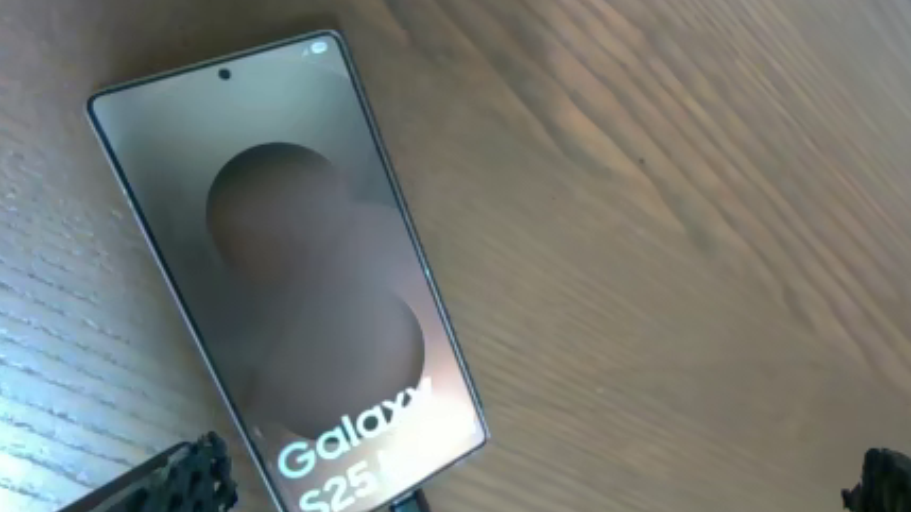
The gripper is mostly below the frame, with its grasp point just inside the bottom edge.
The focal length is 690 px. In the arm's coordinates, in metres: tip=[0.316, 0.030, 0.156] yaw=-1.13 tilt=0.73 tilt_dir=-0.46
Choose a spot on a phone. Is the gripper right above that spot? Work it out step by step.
Phone: pixel (238, 137)
Spot straight below the gripper: (277, 331)
Offset right in the image ≈ -0.013 m
Offset up in the image ≈ 0.062 m
Image right, in the arm's axes = (cos(yaw), sin(yaw)) = (cos(-1.13), sin(-1.13)) = (0.427, -0.904)
Image up, in the arm's axes = (-sin(yaw), cos(yaw)) = (0.904, 0.427)
Move = offset right × image right + offset up × image up = -0.013 × (0.427, -0.904) + 0.062 × (0.904, 0.427) = (0.050, 0.038) m
Target = tip + move = (0.316, 0.030) + (0.050, 0.038) = (0.366, 0.068) m
Distance to move = √(0.050² + 0.038²) = 0.063 m
Lined up (within 0.02 m)? 0.063 ≥ 0.02, so no
